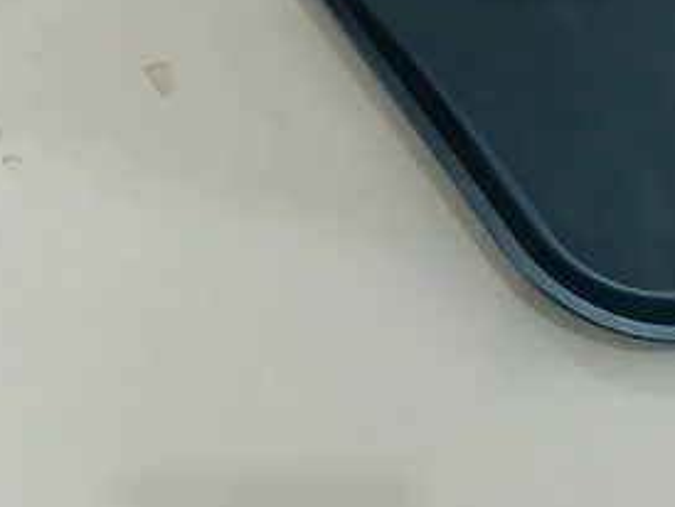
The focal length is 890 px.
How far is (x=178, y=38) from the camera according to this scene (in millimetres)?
275

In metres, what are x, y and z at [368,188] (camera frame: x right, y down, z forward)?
(0.009, -0.019, 0.258)

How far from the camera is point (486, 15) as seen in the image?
0.859ft

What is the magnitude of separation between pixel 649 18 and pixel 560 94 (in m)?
0.039

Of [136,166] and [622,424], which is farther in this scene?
[136,166]

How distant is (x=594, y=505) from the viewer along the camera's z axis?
233mm

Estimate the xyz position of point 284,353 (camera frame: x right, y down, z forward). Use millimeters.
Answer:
(-15, 28, 251)

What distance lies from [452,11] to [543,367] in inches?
4.33

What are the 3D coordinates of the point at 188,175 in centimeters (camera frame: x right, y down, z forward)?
(-4.5, -2.4, 26.5)

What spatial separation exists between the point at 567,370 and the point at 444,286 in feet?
0.137

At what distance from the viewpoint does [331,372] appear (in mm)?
249

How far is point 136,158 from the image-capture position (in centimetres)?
26.8

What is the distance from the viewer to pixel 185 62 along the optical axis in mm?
273

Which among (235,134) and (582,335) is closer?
(582,335)

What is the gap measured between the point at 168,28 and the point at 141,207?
5.9cm

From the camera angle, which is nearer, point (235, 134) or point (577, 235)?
point (577, 235)

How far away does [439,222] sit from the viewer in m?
0.254

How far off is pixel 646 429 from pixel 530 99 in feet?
0.330

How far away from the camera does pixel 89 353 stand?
25.8cm

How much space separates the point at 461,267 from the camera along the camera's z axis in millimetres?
251
